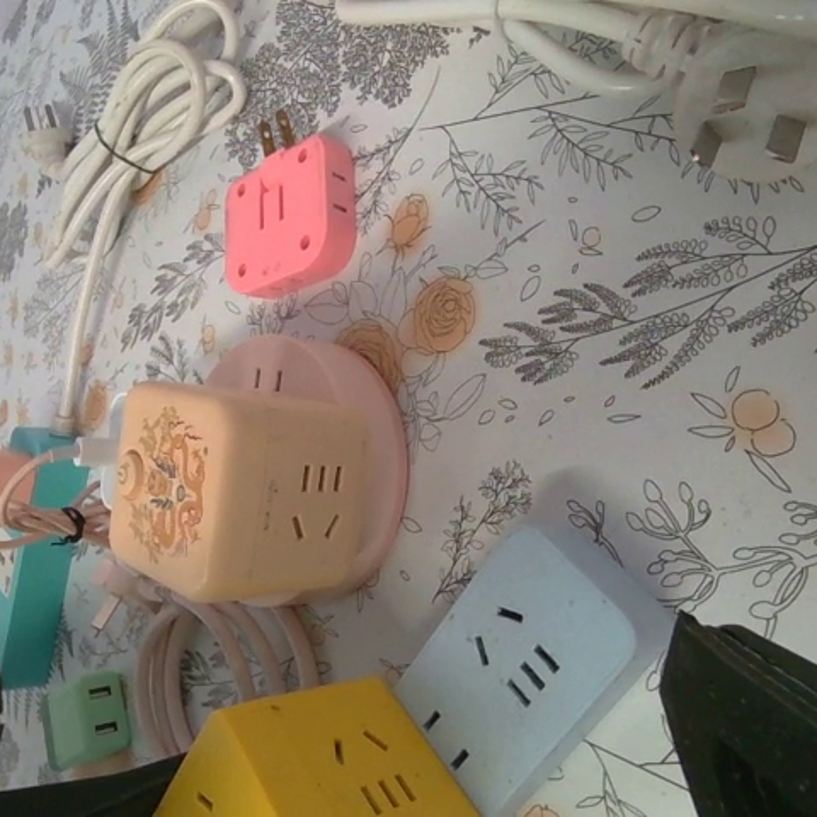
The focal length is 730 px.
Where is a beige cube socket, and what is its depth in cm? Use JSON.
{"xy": [240, 460], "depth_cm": 19.1}
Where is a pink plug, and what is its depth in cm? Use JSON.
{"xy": [290, 203], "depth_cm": 29.0}
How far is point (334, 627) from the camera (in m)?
0.276
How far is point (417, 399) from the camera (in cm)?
25.6
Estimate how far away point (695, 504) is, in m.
0.186
